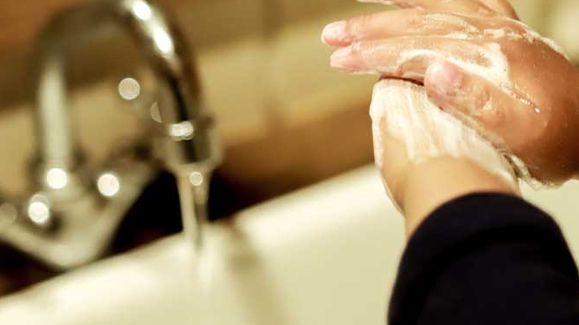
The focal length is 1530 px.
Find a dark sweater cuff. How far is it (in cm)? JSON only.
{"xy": [457, 242], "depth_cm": 55.1}
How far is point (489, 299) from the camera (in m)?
0.539
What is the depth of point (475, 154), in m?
0.600
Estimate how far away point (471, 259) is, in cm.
54.8
